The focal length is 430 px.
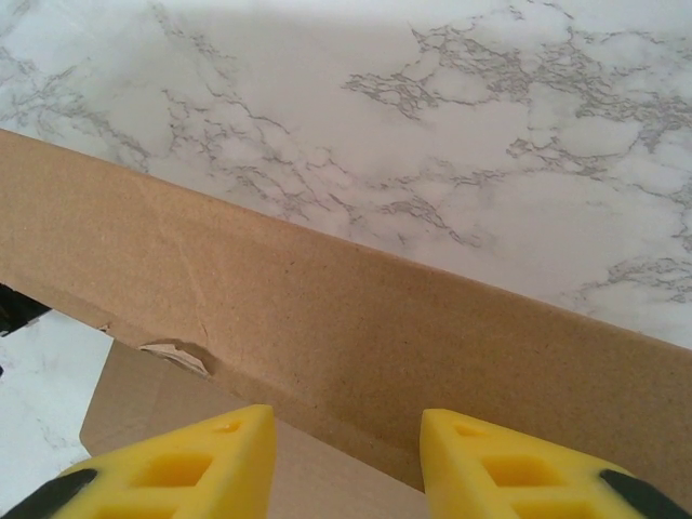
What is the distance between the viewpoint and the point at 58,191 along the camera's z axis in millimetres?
164

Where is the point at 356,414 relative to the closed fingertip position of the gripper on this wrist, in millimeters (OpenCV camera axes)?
(2, 4, 19)

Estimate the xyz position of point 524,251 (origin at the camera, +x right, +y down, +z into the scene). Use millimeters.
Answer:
(102, -7, 242)

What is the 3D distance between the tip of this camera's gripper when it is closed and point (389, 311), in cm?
3.3

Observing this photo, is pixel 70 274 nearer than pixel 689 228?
Yes

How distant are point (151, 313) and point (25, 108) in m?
0.375

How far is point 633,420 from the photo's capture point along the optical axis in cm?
9.4

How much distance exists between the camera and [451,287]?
114mm

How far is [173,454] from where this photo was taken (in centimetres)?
7.0

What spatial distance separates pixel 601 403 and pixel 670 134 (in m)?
0.200

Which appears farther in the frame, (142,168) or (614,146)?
(142,168)

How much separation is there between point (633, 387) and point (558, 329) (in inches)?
0.77

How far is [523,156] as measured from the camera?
247mm

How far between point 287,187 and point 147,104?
0.150 meters

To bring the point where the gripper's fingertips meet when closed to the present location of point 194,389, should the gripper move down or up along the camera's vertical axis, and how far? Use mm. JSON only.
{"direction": "down", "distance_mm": 47}

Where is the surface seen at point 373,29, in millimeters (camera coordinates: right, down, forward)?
(19, -158, 286)

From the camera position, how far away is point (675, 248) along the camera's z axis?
0.219 m

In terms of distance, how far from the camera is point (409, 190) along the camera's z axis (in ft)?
0.874

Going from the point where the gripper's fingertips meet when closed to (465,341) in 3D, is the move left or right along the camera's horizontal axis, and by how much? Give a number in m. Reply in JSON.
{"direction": "right", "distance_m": 0.030}

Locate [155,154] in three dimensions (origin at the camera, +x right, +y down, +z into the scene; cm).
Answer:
(-15.0, -8.6, 33.3)

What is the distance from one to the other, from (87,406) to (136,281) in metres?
0.250

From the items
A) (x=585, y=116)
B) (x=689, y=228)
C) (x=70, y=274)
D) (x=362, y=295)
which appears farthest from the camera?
(x=585, y=116)

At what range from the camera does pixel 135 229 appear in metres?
0.146

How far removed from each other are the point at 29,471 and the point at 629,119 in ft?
1.604

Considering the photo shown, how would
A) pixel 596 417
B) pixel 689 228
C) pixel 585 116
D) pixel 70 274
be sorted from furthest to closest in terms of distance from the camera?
1. pixel 585 116
2. pixel 689 228
3. pixel 70 274
4. pixel 596 417

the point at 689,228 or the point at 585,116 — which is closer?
the point at 689,228

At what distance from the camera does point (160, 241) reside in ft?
0.463
